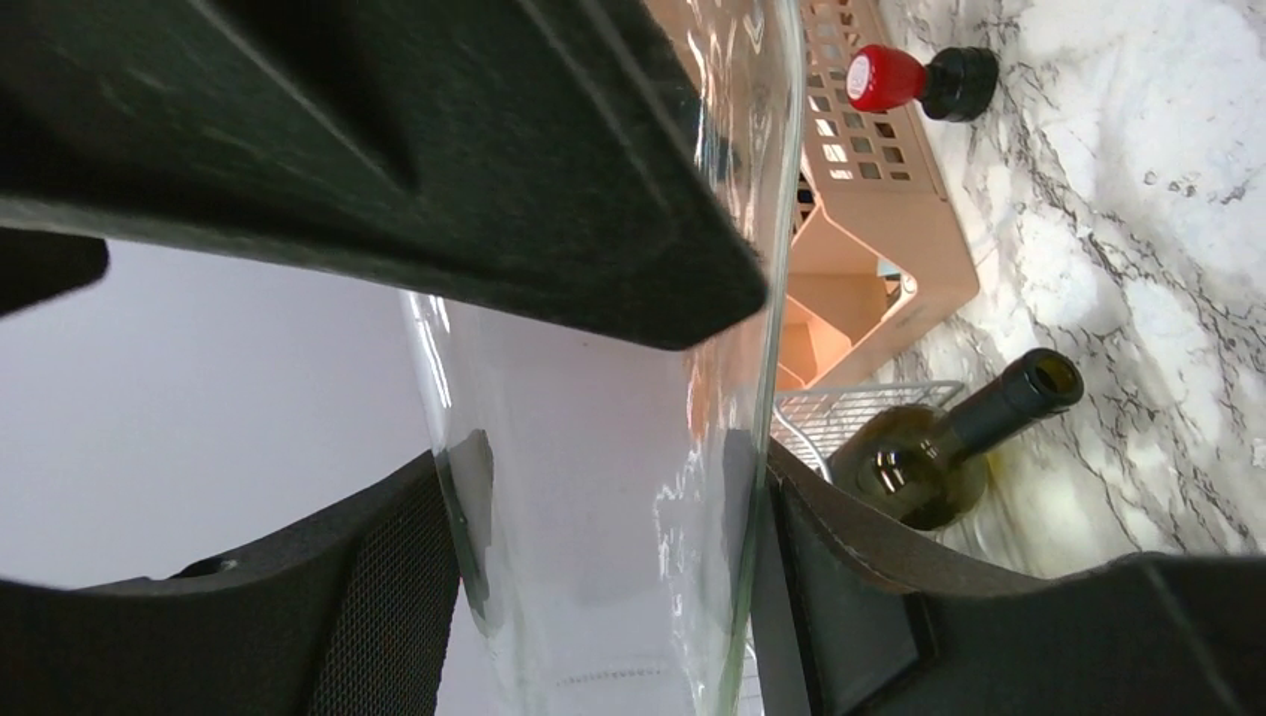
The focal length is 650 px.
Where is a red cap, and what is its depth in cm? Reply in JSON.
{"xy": [886, 81], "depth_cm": 35.4}
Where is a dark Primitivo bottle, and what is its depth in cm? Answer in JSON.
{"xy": [911, 466], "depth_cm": 35.0}
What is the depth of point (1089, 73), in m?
0.305
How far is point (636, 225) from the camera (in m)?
0.062
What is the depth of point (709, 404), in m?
0.094
